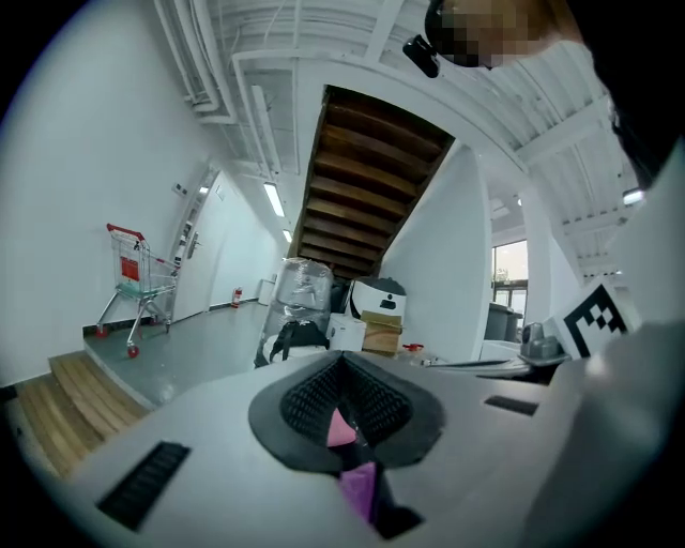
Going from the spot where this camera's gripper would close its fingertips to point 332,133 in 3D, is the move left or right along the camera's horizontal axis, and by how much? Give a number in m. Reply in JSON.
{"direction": "left", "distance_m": 0.091}

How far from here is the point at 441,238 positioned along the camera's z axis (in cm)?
136.0

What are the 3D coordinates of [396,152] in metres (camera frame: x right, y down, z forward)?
(0.550, -1.196, 1.338)

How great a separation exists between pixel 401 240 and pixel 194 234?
8.808ft

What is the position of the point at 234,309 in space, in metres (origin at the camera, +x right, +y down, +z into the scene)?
(-2.157, 0.760, 2.886)

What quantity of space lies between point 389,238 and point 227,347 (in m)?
2.421

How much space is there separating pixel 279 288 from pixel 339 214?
3.706ft

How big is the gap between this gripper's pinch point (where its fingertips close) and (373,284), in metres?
1.412

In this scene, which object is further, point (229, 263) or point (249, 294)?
point (249, 294)

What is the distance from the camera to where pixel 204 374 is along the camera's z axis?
92.0 cm

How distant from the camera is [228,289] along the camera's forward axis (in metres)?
2.881

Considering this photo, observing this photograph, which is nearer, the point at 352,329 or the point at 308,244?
the point at 352,329

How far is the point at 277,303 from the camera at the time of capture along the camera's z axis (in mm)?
1347

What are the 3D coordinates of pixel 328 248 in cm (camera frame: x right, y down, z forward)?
(-19.3, -34.9, 234.2)

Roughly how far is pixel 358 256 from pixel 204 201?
220.1cm

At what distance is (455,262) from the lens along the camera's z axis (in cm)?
114.0

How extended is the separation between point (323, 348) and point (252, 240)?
3459 mm

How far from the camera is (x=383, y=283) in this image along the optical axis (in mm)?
1497

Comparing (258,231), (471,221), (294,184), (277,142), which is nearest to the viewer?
(471,221)

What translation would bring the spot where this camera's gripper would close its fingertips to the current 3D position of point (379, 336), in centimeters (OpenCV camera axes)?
(28.4, 43.8, 105.7)

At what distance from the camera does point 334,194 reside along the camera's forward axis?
5.703 feet

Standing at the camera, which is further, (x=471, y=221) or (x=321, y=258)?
(x=321, y=258)

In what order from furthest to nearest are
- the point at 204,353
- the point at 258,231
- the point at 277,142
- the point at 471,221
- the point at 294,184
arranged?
1. the point at 258,231
2. the point at 294,184
3. the point at 277,142
4. the point at 204,353
5. the point at 471,221

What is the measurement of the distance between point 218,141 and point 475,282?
9.881 feet

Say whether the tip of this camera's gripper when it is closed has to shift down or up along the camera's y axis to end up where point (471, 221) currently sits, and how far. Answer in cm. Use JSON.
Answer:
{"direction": "up", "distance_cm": 45.9}

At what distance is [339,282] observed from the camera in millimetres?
2339

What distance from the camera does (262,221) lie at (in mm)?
3604
